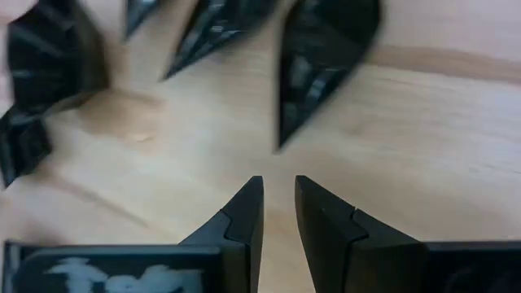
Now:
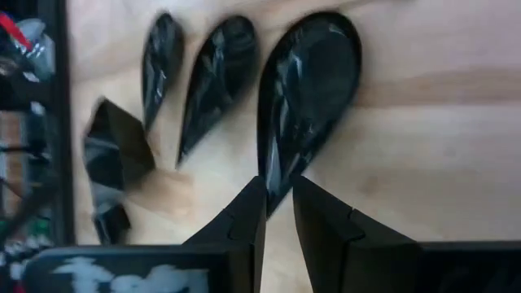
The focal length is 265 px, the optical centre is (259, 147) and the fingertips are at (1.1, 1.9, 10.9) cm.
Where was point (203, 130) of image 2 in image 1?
[201, 54]
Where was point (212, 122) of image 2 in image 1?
[213, 47]
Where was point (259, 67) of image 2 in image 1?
[280, 4]
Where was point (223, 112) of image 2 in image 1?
[231, 39]
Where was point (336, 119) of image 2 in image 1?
[348, 70]
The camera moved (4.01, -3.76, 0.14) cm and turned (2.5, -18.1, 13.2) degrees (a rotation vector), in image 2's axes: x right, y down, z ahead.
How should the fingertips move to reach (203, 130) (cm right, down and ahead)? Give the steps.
Same point in image 1: (201, 54)
Lens distortion: small
Corrected for the turn = (201, 54) rotated by (-2.5, 18.1, -13.2) degrees = (268, 75)
Parallax in x = 268 - 203 = 65 px
Pixels from centre = 268 - 259 = 9 px
Depth = (focal length * move right - pixels from centre * move ahead) / parallax = (265 * 4.01 - 9 * 0.14) / 65 = (1062.65 - 1.26) / 65 = 1061.39 / 65 = 16.3 cm
Right of the camera = (x - centre x) * depth / focal length = (203 - 259) * 16.3 / 265 = -3.4 cm
Down from the camera = (y - centre y) * depth / focal length = (130 - 147) * 16.3 / 265 = -1.0 cm
Offset = (right, down, depth) - fingertips = (-3.4, -1.0, 16.3) - (1.1, 1.9, 10.9) = (-4.5, -2.9, 5.4) cm
Between the fingers? no
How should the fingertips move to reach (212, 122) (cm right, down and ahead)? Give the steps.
Same point in image 1: (213, 47)
Lens distortion: small
Corrected for the turn = (213, 47) rotated by (-2.5, 18.1, -13.2) degrees = (277, 65)
Parallax in x = 277 - 212 = 65 px
Pixels from centre = 277 - 259 = 18 px
Depth = (focal length * move right - pixels from centre * move ahead) / parallax = (265 * 4.01 - 18 * 0.14) / 65 = (1062.65 - 2.52) / 65 = 1060.13 / 65 = 16.3 cm
Right of the camera = (x - centre x) * depth / focal length = (212 - 259) * 16.3 / 265 = -2.9 cm
Down from the camera = (y - centre y) * depth / focal length = (122 - 147) * 16.3 / 265 = -1.5 cm
Offset = (right, down, depth) - fingertips = (-2.9, -1.5, 16.3) - (1.1, 1.9, 10.9) = (-4.0, -3.4, 5.4) cm
Between the fingers? no
